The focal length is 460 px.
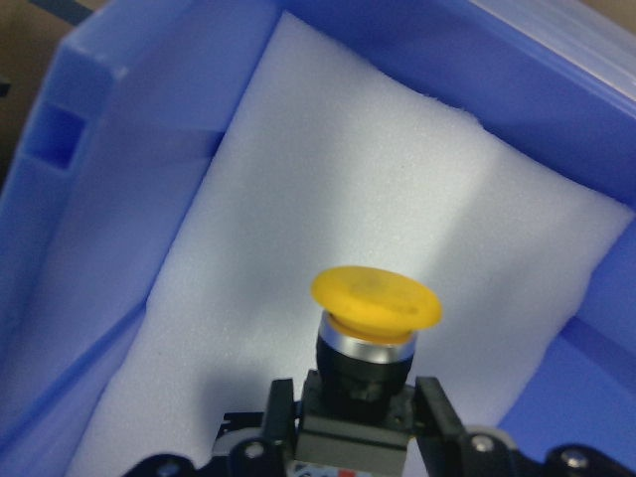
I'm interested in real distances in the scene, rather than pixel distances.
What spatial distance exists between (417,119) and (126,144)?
12.6cm

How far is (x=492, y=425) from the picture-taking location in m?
0.222

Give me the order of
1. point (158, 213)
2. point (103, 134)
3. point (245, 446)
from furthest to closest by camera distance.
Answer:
point (158, 213)
point (245, 446)
point (103, 134)

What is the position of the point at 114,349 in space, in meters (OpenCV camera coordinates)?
(-0.081, 0.044, 0.182)

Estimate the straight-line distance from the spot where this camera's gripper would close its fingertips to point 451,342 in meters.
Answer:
0.073

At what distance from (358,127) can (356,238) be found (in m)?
0.047

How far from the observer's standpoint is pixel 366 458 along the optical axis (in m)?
0.136

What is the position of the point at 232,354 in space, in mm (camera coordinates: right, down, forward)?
(-40, 53, 213)

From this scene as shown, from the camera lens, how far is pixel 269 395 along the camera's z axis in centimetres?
14.4

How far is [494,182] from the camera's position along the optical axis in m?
0.198

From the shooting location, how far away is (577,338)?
202 millimetres

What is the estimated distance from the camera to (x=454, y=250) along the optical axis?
204 millimetres

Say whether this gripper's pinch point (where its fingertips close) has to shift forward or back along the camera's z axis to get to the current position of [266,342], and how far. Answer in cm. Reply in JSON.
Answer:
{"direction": "forward", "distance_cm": 5.2}

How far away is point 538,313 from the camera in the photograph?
0.210 metres

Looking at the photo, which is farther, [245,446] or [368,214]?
[368,214]

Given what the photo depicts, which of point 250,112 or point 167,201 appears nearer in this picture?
point 167,201

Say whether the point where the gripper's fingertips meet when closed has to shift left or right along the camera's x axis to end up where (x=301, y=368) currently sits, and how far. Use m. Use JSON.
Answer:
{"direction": "left", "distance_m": 0.020}

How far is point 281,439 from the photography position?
119 mm

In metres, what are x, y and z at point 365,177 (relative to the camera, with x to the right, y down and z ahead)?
(0.019, -0.026, 0.197)

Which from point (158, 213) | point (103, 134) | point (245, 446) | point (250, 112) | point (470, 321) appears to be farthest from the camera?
point (470, 321)

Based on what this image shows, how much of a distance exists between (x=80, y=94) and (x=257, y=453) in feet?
0.283

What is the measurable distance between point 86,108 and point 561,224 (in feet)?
0.624

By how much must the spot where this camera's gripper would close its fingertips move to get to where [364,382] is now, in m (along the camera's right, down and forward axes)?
(0.002, -0.014, -0.020)

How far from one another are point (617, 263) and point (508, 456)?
0.426 feet

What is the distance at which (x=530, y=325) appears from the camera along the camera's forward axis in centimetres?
21.2

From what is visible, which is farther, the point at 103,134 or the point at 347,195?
the point at 347,195

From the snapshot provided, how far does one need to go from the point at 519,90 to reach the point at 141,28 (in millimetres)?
135
